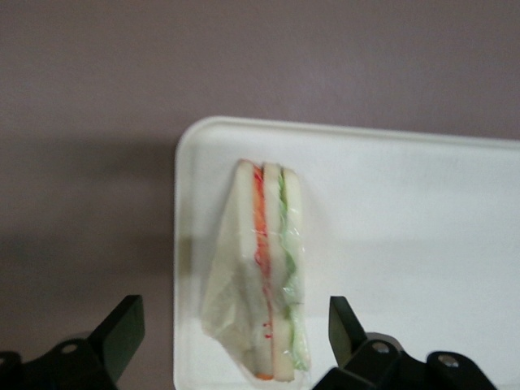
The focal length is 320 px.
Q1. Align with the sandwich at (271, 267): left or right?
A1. right

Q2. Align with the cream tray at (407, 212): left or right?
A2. right

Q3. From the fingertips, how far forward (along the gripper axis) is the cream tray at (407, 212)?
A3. 11.6 cm

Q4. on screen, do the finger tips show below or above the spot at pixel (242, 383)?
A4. above

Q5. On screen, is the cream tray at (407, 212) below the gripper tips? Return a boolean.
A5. false

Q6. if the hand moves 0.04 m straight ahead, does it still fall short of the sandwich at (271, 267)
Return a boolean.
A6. true

